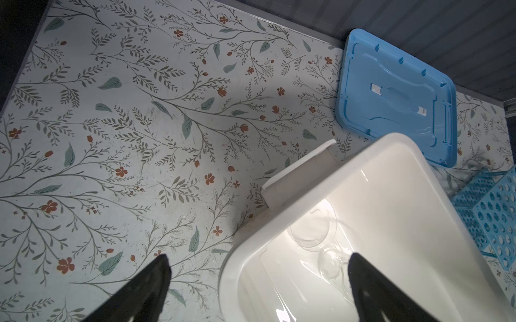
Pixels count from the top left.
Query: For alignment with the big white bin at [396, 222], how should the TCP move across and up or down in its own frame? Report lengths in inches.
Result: 7.1 inches to the right, 3.3 inches down
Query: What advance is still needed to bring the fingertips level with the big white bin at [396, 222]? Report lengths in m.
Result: 0.112 metres
